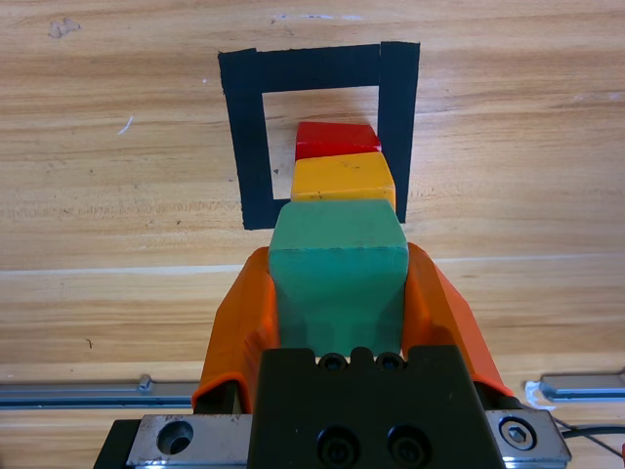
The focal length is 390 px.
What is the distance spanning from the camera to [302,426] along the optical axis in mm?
65

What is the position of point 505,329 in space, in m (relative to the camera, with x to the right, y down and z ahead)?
(0.144, 0.069, 0.285)

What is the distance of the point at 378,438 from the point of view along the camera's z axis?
6.3 centimetres

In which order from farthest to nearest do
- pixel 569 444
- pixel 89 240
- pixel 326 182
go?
1. pixel 569 444
2. pixel 89 240
3. pixel 326 182

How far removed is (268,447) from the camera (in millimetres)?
62

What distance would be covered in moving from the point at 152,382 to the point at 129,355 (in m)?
0.034

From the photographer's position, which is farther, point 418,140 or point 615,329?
point 615,329

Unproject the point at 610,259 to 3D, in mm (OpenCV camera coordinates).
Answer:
(199, 15, 252)

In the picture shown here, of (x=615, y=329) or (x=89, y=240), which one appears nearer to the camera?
(x=89, y=240)

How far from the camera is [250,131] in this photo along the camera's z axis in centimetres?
21.5

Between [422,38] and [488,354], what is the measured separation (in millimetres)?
161

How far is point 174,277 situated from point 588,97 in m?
0.271

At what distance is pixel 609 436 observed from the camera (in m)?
0.345

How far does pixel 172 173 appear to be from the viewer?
0.229 meters

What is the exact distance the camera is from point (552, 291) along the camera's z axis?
0.873 ft

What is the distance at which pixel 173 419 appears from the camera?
0.076 metres

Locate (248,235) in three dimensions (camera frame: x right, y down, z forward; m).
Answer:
(-0.041, -0.001, 0.249)

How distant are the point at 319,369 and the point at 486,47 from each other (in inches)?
7.43

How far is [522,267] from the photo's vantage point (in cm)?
25.7

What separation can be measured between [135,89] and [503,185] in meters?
0.216

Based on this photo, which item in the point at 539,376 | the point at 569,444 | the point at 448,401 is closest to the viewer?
the point at 448,401

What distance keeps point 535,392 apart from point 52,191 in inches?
15.20

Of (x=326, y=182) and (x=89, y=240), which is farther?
(x=89, y=240)
